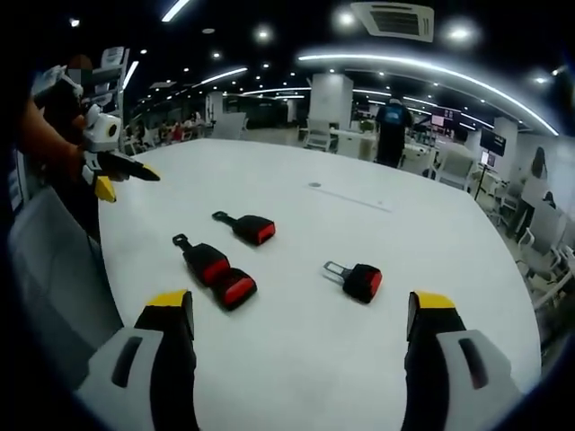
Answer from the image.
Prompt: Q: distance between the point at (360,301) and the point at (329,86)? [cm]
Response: Estimated: 569.7 centimeters.

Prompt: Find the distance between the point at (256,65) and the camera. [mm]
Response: Roughly 4397 millimeters from the viewpoint.

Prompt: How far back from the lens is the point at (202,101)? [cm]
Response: Depth: 536.9 centimeters.

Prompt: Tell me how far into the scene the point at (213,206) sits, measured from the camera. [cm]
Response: Depth: 46.8 centimeters.

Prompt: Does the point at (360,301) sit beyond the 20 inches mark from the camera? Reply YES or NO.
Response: NO

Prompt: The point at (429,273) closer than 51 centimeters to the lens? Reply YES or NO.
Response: YES

